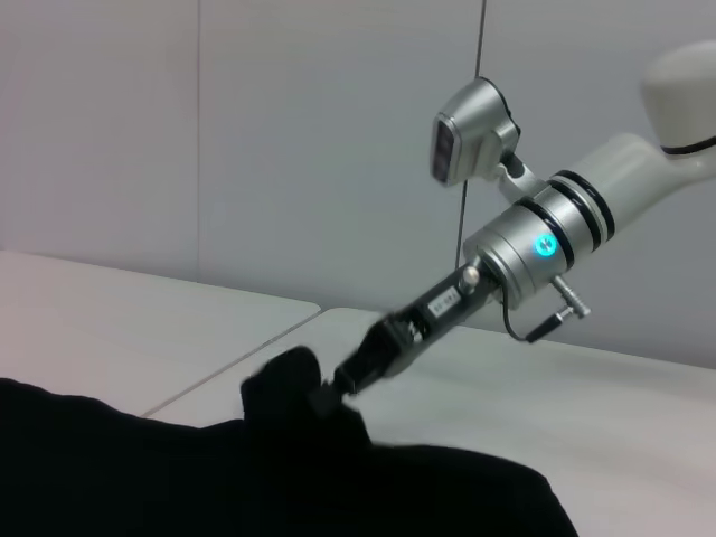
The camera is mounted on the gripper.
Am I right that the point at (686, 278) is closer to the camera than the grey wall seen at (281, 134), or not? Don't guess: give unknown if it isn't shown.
Yes
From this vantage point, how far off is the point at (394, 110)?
849 mm
